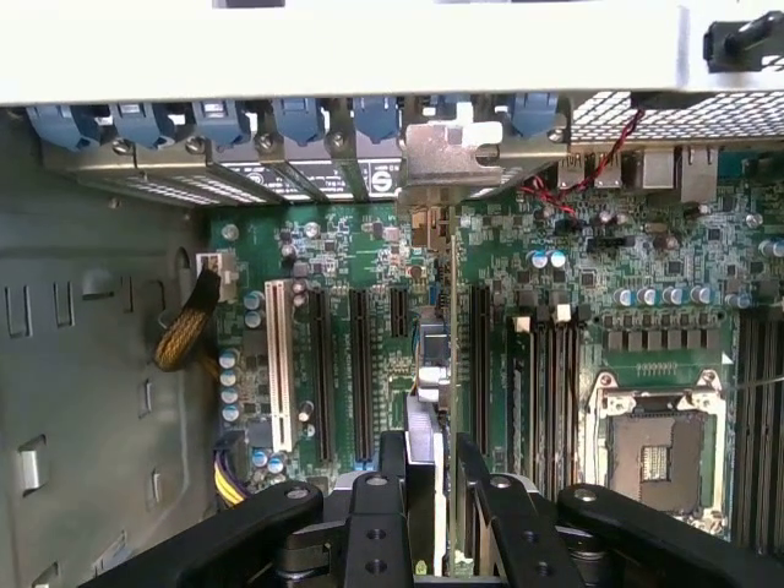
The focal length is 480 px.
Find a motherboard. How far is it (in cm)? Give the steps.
Position in the image: (572, 339)
Endpoints: (219, 344), (741, 344)
Apparent size = 741 - 219 = 522 px
Real size ≈ 27.5 cm
Distance from the camera = focal length × real size / apparent size = 480 × 27.5 / 522 = 25.3 cm
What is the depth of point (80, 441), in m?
0.152
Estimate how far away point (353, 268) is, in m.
0.247
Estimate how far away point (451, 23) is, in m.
0.091
